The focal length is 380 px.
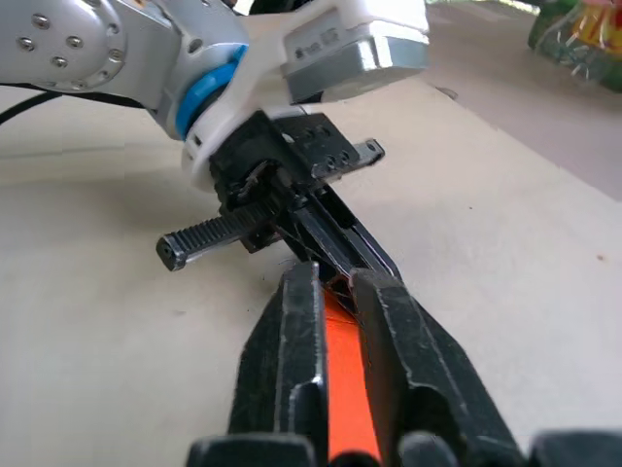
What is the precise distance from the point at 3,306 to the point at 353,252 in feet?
0.510

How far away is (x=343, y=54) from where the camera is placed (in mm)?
123

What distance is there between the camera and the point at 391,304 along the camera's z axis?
76 millimetres

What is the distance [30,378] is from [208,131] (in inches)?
4.62

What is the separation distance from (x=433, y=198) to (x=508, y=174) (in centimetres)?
7.2

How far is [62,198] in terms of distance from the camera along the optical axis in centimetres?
22.3

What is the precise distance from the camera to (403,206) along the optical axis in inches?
9.21

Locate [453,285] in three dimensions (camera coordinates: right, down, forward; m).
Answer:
(0.070, 0.027, 0.187)

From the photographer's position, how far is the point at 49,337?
154mm

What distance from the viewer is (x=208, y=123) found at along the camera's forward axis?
16.1cm

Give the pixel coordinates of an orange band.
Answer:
(342, 370)

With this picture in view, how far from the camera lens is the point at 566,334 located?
169 millimetres

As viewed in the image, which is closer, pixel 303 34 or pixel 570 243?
pixel 303 34

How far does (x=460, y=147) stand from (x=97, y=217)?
25.8cm

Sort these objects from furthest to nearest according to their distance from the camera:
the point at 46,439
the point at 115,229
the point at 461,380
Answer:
the point at 115,229 → the point at 46,439 → the point at 461,380

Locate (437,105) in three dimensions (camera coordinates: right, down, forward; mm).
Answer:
(119, -119, 357)

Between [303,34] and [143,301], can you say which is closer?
[303,34]

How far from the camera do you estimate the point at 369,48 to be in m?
0.120
